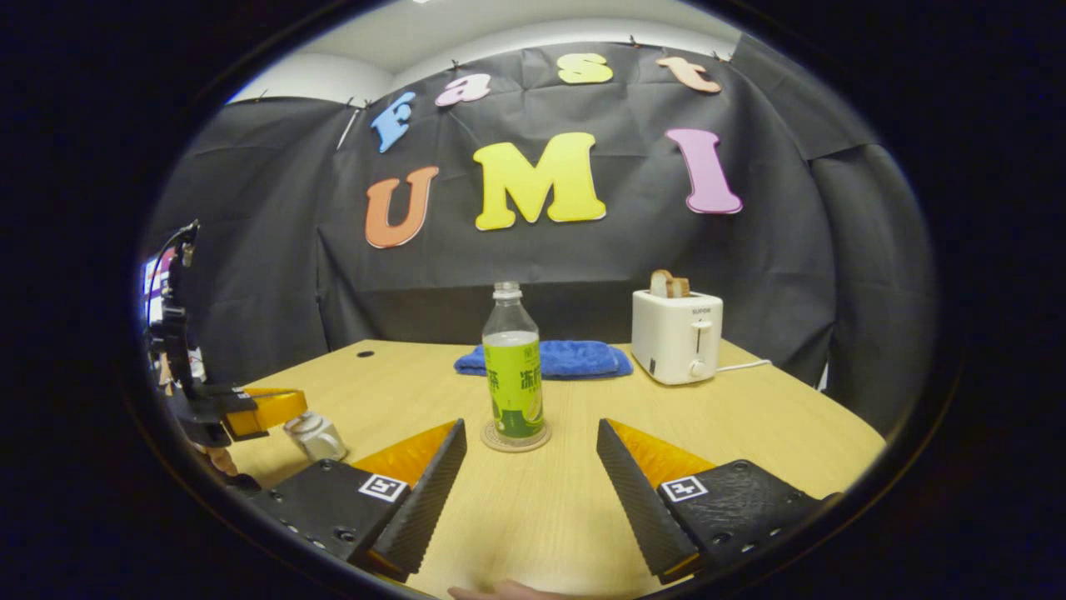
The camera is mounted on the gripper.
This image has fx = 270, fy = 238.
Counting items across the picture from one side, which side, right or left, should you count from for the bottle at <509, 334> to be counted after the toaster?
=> right
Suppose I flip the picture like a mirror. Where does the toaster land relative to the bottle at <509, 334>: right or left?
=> left
